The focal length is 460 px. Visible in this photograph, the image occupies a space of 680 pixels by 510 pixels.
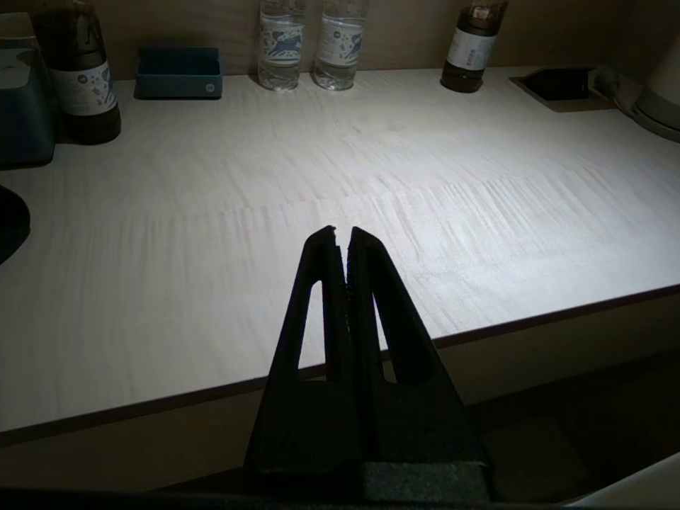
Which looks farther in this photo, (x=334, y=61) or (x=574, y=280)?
(x=334, y=61)

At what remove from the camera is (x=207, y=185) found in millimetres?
499

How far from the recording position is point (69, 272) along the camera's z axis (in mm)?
384

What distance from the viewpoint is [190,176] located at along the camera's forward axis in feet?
1.654

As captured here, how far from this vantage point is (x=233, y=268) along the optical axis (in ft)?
1.368

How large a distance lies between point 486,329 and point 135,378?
0.967 ft

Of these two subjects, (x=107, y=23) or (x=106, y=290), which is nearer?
(x=106, y=290)

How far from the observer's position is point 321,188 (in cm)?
52.3

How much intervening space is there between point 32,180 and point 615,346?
0.669m

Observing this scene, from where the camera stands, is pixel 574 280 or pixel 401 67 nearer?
pixel 574 280

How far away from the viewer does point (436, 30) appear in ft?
2.535

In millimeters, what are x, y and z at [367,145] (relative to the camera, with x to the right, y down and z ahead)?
(35, -142, 607)

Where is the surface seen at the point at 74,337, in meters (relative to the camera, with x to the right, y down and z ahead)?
(-0.207, 0.064, 0.342)

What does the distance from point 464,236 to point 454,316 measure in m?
0.117

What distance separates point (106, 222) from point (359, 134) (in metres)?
0.341

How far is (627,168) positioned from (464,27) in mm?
307

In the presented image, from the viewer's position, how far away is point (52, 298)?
1.188 ft

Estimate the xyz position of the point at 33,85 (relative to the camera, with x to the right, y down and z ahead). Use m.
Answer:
(-0.310, -0.172, 0.441)

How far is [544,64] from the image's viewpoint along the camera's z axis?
904 millimetres

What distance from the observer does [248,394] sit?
0.352 meters

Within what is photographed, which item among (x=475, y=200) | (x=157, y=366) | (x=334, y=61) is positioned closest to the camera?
(x=157, y=366)

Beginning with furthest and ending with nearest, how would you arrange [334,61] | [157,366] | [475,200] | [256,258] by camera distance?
1. [334,61]
2. [475,200]
3. [256,258]
4. [157,366]

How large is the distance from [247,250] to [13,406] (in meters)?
0.224
